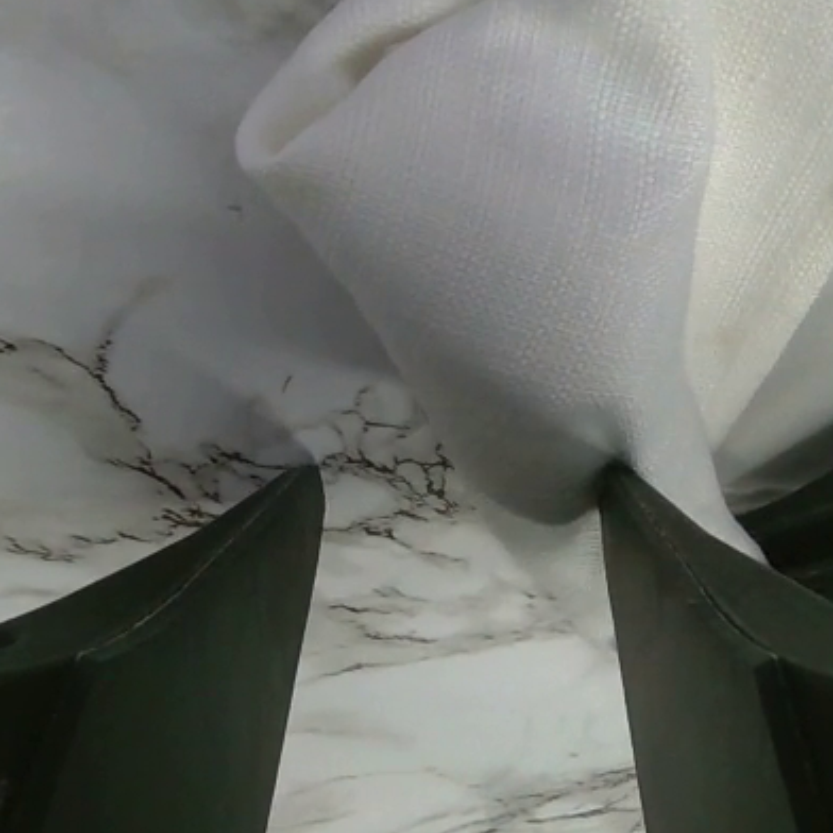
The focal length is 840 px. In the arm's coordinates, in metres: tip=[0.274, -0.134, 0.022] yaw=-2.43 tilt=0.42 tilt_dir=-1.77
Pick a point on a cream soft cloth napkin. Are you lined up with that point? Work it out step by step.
Cream soft cloth napkin: pixel (681, 156)
Where the gripper would land: (451, 472)
Gap right in the image ~ 0.029 m
Gap up in the image ~ 0.062 m
Image right, in the arm's axes = (cos(yaw), sin(yaw)) = (cos(-2.43), sin(-2.43)) = (-0.757, -0.653)
Image up, in the arm's axes = (-sin(yaw), cos(yaw)) = (0.653, -0.757)
Move = gap right * image right + gap up * image up = 0.029 * (-0.757, -0.653) + 0.062 * (0.653, -0.757) = (0.019, -0.066) m
Goal = tip + move = (0.274, -0.134) + (0.019, -0.066) = (0.293, -0.200) m
Distance to move = sqrt(0.019**2 + (-0.066)**2) = 0.069 m
Lined up (within 0.02 m)? 0.069 >= 0.02, so no
